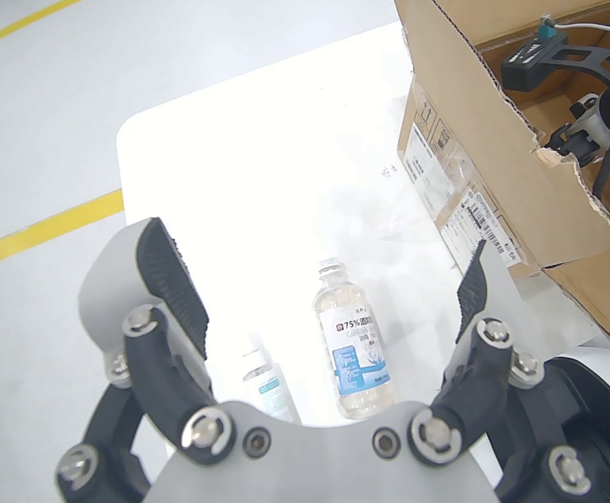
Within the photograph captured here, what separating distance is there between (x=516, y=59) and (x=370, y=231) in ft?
0.85

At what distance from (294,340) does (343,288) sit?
105 mm

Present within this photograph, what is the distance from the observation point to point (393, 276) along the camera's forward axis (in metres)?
0.41

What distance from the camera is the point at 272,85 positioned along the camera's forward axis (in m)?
0.52

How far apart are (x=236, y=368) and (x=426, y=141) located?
368 mm

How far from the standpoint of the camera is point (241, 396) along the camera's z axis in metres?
0.40

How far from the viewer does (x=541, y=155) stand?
0.17 meters

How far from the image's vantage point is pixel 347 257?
0.43m

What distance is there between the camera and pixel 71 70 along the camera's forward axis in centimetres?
85.4

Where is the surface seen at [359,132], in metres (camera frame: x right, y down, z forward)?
(0.088, -0.192, 0.474)

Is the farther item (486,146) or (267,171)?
(267,171)

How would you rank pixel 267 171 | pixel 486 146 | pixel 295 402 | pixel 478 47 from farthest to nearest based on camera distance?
pixel 267 171, pixel 295 402, pixel 478 47, pixel 486 146

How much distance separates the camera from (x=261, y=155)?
19.14 inches

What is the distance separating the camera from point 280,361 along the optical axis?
1.331ft

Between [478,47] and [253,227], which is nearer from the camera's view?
[478,47]

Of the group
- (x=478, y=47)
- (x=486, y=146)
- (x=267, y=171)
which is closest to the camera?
(x=486, y=146)

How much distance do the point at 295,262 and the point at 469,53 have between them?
317 millimetres

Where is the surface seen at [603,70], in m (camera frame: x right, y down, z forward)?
(0.264, -0.159, 0.225)

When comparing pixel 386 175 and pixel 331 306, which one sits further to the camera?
pixel 386 175

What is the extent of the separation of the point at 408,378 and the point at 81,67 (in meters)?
1.15

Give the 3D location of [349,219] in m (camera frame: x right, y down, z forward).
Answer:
(0.065, -0.047, 0.440)

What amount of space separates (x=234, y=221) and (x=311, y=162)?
15.0 cm

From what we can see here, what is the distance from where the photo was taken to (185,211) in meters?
0.48
